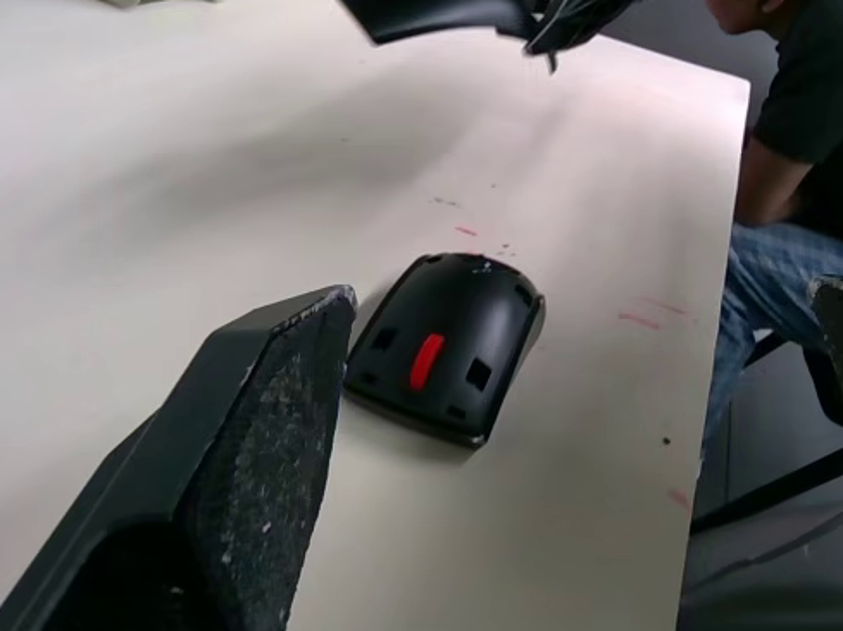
| width (the mouse) | 5.4 centimeters. |
| lens-to-mouse distance | 23.1 centimeters. |
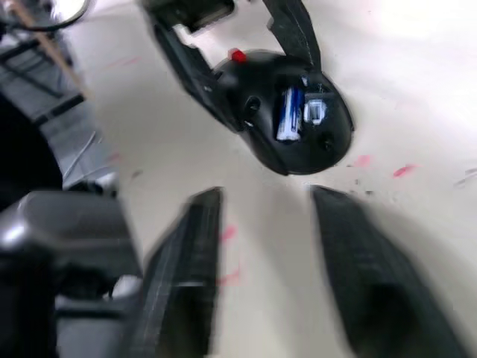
| width (the blue-and-silver battery at pixel (294, 96)) | 1.1 centimeters. |
| lens-to-blue-and-silver battery at pixel (294, 96) distance | 15.8 centimeters. |
